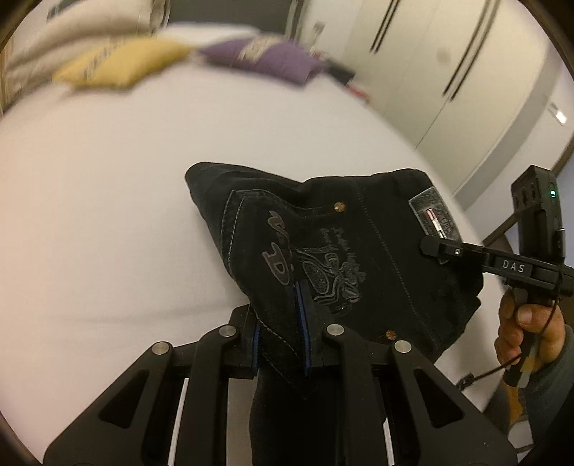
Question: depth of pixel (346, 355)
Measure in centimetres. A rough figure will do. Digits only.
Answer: 6

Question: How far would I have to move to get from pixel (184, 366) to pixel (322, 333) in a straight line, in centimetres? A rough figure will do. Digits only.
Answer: 5

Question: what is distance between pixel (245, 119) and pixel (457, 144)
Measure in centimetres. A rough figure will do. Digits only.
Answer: 123

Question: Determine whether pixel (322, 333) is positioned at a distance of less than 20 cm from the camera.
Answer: yes

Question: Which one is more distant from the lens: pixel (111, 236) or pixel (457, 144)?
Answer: pixel (457, 144)

